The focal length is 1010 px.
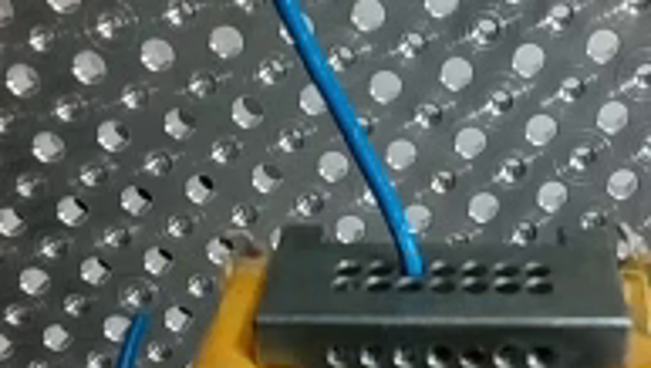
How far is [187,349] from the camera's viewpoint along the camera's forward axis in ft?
1.076

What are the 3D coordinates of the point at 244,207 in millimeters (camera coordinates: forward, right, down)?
(311, -24, 7)

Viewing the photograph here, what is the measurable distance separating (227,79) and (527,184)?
0.097 meters

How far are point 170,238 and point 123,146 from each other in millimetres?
31

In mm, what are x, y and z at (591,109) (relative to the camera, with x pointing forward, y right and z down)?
(301, 80, -23)

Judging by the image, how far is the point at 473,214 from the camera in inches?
12.58

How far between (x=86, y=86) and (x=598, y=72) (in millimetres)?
148

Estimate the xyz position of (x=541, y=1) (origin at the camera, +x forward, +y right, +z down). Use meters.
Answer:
(0.293, 0.062, -0.053)

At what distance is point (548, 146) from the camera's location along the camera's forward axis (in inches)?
12.13

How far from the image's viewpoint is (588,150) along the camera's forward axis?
0.306 metres

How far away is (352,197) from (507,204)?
0.051 m

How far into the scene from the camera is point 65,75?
0.300 metres

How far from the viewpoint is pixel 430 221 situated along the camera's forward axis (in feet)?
1.059

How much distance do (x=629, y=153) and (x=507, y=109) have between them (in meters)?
0.040

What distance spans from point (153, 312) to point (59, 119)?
0.213 ft

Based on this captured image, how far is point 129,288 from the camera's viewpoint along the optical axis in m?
0.322

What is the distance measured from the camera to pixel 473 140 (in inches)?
12.24

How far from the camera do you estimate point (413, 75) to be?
307 millimetres
